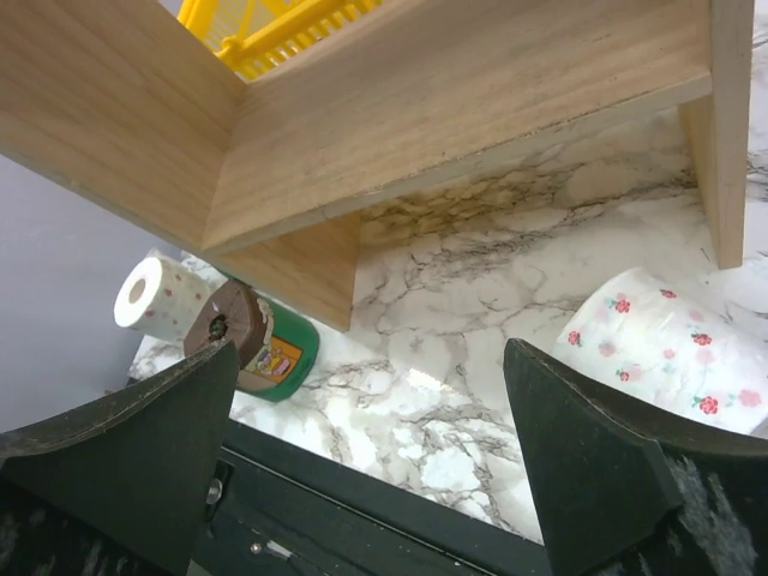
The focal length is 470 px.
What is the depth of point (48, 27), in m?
0.329
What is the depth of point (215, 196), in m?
0.425
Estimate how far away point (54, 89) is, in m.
0.325
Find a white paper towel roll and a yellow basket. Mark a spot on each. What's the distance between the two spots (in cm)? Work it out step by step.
White paper towel roll: at (161, 297), depth: about 63.3 cm
Yellow basket: at (241, 45), depth: about 47.9 cm
Offset across the image: about 30.4 cm
Depth offset = 63.3 - 47.9 = 15.4 cm
Distance = sqrt(offset across the image^2 + depth offset^2) = sqrt(30.4^2 + 15.4^2) = 34.1 cm
